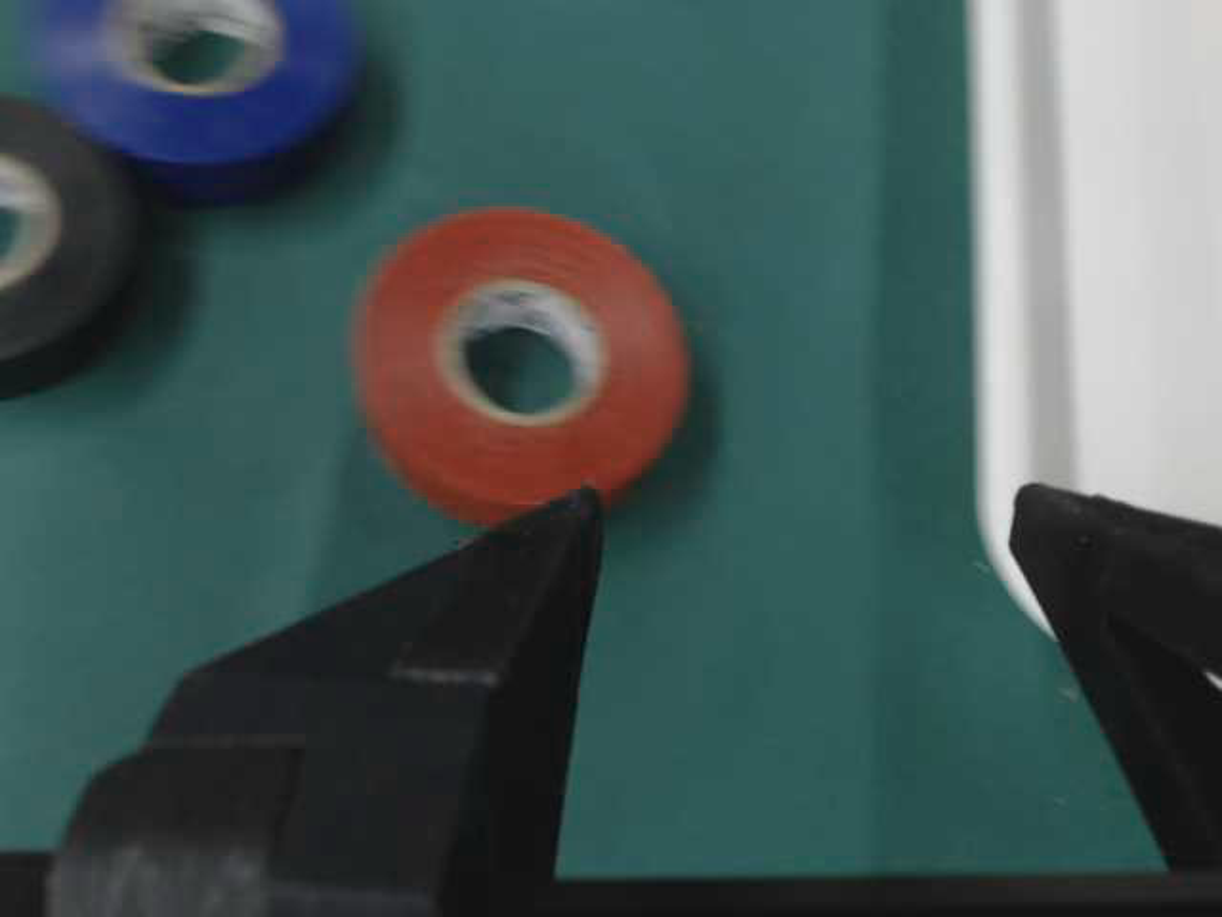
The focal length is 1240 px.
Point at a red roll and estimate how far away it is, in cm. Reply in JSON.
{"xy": [482, 272], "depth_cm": 28.5}
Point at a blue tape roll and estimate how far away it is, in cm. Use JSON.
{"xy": [222, 142], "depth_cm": 28.7}
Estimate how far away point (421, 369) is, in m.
0.274
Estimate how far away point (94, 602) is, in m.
0.265
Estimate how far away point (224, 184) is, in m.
0.293
